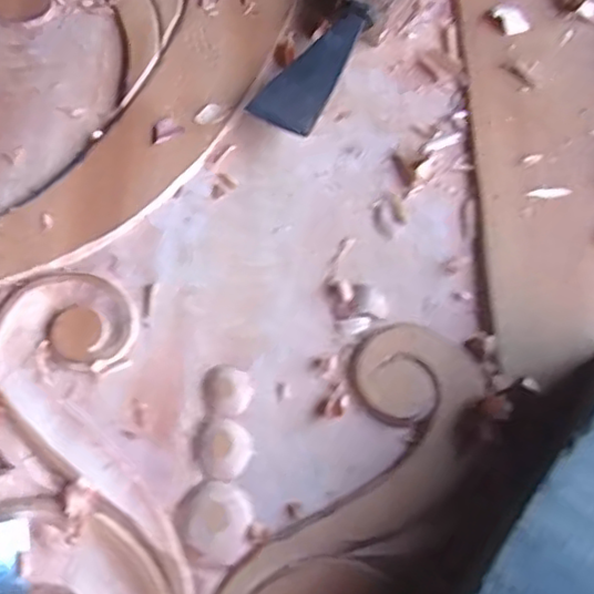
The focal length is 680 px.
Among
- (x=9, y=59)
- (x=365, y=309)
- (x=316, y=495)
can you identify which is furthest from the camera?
(x=9, y=59)

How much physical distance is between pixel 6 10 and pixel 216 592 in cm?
33.0

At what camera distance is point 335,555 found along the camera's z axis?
27.7 cm

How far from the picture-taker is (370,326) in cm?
31.8

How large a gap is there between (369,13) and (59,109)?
17.9cm

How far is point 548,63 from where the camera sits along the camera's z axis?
1.286 feet

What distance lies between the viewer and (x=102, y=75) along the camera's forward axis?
36.2cm

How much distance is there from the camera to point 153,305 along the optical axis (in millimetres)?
309

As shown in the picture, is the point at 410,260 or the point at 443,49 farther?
the point at 443,49

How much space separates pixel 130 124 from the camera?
1.121 ft

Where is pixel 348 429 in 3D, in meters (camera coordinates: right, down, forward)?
(0.019, 0.053, 0.300)

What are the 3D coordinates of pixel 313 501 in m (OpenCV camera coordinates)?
(0.004, 0.078, 0.286)

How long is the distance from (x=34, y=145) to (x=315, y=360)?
7.10 inches

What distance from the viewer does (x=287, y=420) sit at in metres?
0.299

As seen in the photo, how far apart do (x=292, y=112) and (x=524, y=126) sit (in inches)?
4.78

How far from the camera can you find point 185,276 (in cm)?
31.8

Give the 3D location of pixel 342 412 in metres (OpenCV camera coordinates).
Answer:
(0.017, 0.046, 0.299)

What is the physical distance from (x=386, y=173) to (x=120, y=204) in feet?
0.447

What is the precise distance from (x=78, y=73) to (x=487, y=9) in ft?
0.793

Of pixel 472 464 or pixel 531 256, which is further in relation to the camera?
pixel 531 256

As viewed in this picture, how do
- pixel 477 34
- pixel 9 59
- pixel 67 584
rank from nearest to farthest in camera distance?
pixel 67 584 → pixel 9 59 → pixel 477 34

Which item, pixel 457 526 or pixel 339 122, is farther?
pixel 339 122

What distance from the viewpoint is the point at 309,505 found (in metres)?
0.285
